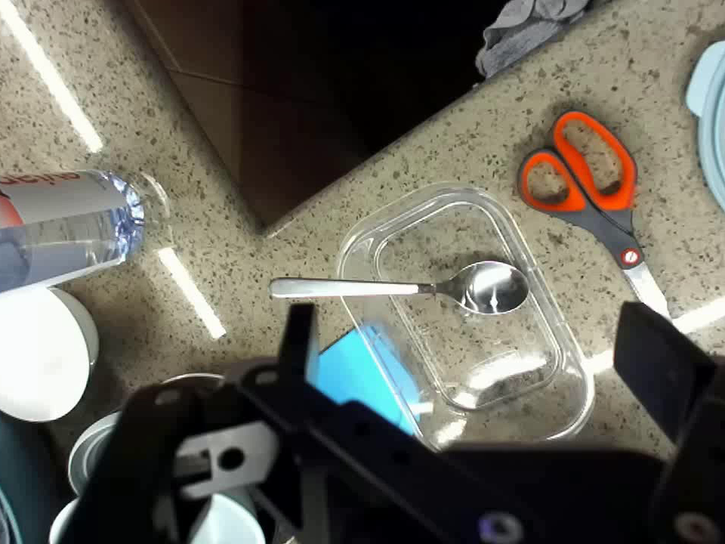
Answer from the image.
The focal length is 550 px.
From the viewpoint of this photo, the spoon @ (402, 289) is 0.393m away.
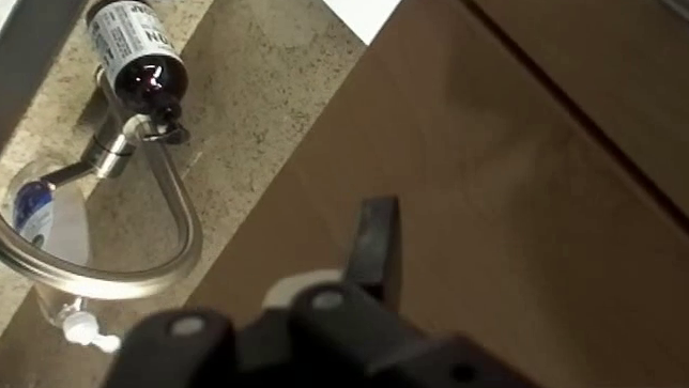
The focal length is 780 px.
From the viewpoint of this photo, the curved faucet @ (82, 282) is 0.683m away.
